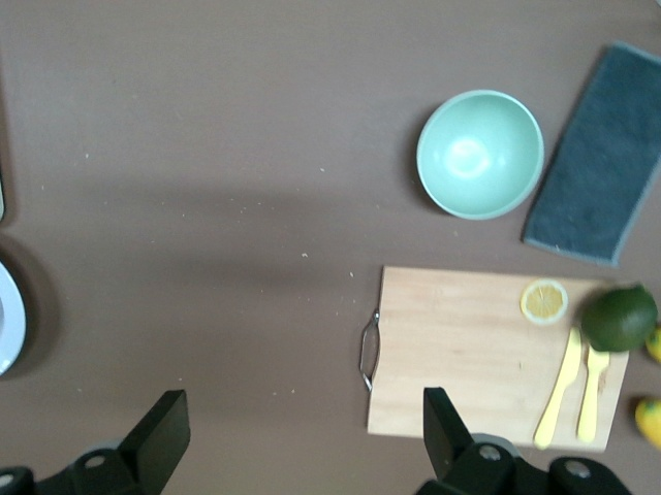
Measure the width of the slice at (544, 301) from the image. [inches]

2 inches

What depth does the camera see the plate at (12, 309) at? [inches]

20 inches

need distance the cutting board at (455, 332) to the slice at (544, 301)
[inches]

5 inches

